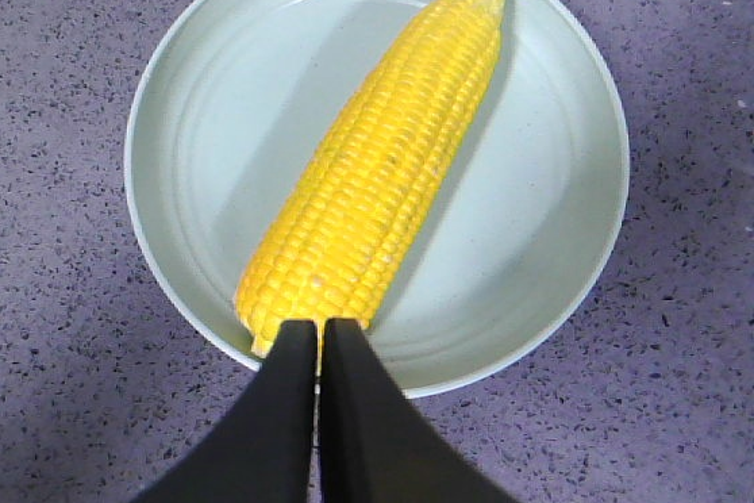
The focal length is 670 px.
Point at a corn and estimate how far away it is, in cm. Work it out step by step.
Pixel: (329, 256)
Endpoints: (333, 127), (437, 189)
Apparent size = sqrt((437 - 333)**2 + (189 - 127)**2) = 121 px
Actual size ~ 4.4 cm
Depth = focal length * actual size / apparent size = 670 * 4.4 / 121 = 24.4 cm
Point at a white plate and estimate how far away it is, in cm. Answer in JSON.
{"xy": [245, 85], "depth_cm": 28.9}
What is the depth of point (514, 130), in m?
0.28
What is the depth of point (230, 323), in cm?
24.9
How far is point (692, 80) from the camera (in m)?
0.28
